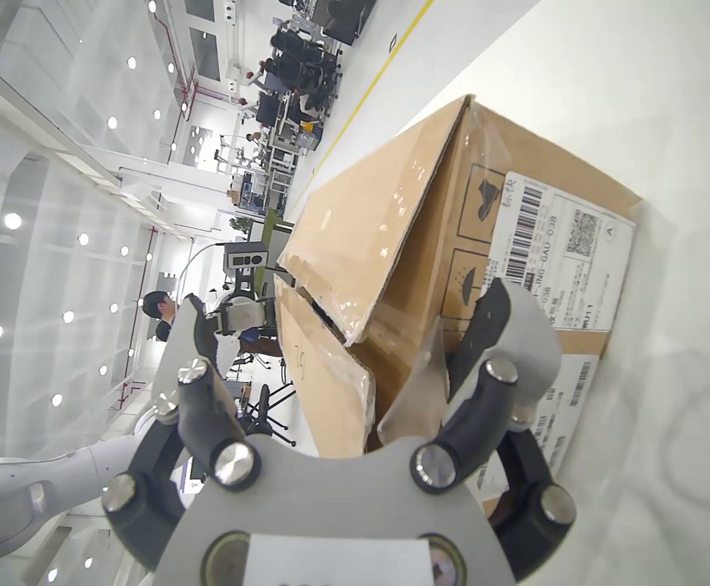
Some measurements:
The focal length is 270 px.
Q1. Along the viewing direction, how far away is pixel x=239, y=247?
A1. 40.9cm.

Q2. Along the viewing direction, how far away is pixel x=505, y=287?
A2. 8.9cm.

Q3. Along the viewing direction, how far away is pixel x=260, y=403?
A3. 284.5cm.

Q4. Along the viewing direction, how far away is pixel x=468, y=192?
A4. 11.6cm.

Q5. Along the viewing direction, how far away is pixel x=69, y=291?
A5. 395.4cm.

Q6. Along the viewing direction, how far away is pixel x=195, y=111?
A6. 548.4cm.

